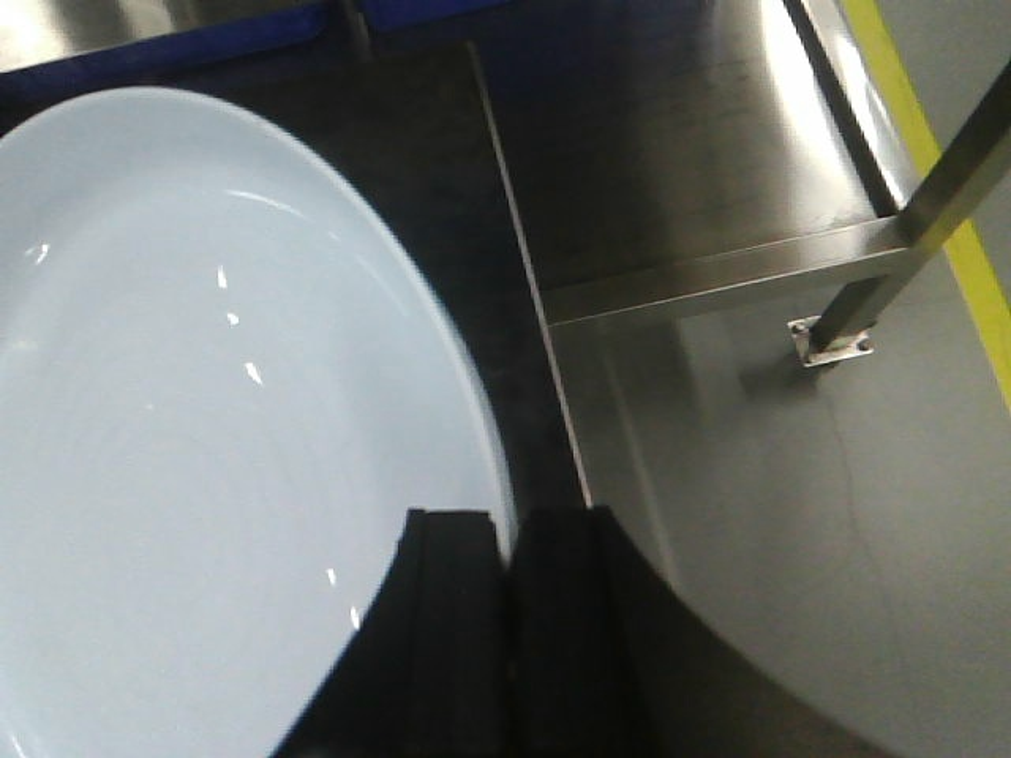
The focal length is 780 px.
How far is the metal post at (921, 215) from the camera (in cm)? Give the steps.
True size ~ 4.8 cm
Edges: (907, 205), (948, 235)
Apparent size = sqrt((948 - 907)**2 + (235 - 205)**2) = 51 px
Depth = focal length * true size / apparent size = 780 * 4.8 / 51 = 73.4 cm
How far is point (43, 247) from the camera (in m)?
0.19
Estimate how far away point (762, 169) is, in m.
0.85
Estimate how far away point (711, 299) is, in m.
0.81
